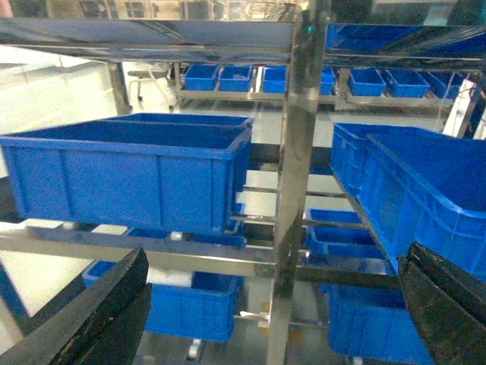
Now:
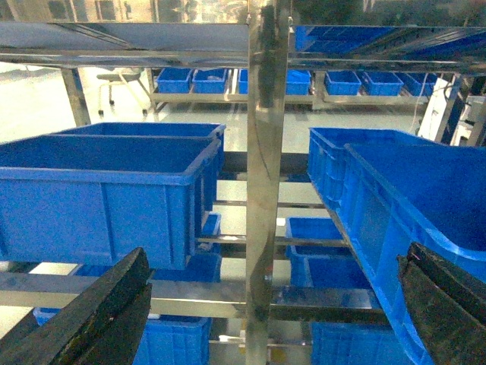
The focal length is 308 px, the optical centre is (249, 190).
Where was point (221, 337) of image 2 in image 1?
[242, 313]
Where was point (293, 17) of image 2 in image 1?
[331, 16]
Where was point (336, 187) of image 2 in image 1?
[357, 174]
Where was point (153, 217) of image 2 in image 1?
[198, 187]
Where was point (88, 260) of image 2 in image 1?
[139, 224]
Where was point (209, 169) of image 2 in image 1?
[243, 153]
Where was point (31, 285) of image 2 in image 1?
[93, 241]
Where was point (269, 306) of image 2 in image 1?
[296, 268]
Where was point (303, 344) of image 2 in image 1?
[319, 323]
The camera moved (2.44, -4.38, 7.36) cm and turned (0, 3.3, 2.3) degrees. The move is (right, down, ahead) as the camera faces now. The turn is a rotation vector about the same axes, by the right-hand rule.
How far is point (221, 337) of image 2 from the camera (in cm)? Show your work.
Match in image 1: (242, 313)
Lens distortion: small
With the camera's turn undone = (242, 313) rotated by (0, -3.3, -2.3) degrees = (229, 314)
Shift in y = 314 - 337 = -23 px
Pixels from centre = 314 - 190 = 124 px
Depth = (focal length · move down - pixels from centre · move ahead) / shift = (308 · (-4.38) - 124 · 7.36) / (-23) = (-1349.04 - 912.64) / (-23) = -2261.68 / (-23) = 98.3 cm
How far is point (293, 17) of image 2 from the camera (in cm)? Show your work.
Match in image 1: (331, 16)
Lens distortion: small
With the camera's turn undone = (331, 16) rotated by (0, -3.3, -2.3) degrees = (305, 15)
Shift in x = 305 - 293 = 12 px
Pixels from centre = 305 - 249 = 56 px
Depth = (focal length · move right - pixels from centre · move ahead) / shift = (308 · 2.44 - 56 · 7.36) / 12 = (751.52 - 412.16) / 12 = 339.36 / 12 = 28.3 cm
